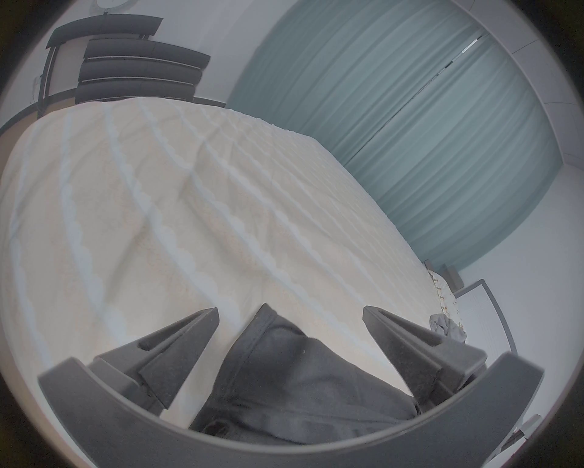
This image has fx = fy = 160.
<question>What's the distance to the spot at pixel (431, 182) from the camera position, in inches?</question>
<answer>About 39.9 in</answer>
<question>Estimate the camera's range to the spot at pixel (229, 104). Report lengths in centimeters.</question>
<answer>About 155.7 cm</answer>
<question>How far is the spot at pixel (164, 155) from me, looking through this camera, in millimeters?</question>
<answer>About 177 mm</answer>
